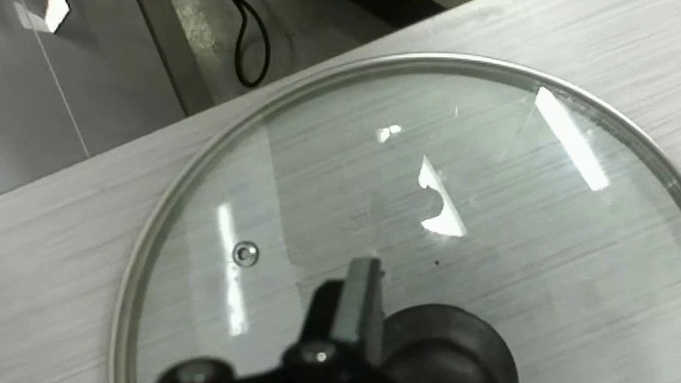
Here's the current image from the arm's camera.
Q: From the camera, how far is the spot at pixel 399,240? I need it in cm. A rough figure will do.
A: 28
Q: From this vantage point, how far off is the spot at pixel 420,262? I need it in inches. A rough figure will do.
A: 11
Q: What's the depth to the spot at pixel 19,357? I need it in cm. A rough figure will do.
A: 30
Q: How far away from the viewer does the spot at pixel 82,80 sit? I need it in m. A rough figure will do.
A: 0.82
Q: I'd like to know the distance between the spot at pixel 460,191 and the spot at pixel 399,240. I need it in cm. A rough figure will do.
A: 3
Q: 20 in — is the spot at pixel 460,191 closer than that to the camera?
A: yes
